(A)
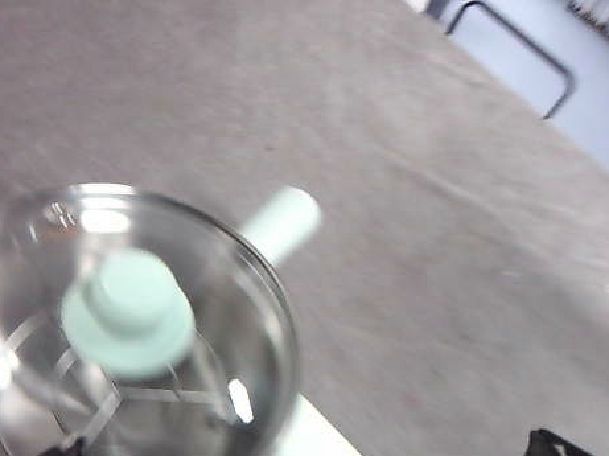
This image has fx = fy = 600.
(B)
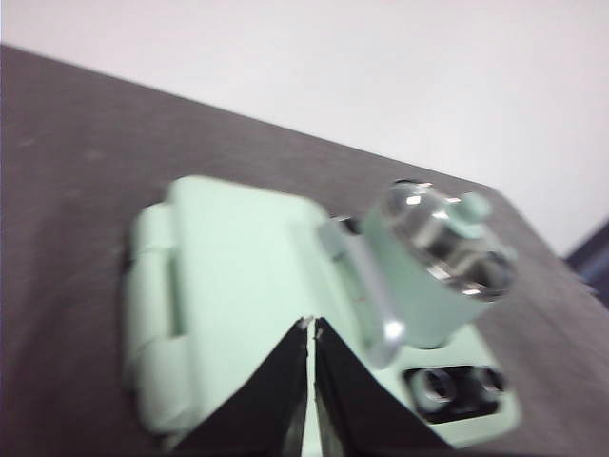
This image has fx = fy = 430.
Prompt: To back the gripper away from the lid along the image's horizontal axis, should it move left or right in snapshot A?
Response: right

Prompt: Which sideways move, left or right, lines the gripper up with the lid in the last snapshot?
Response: right

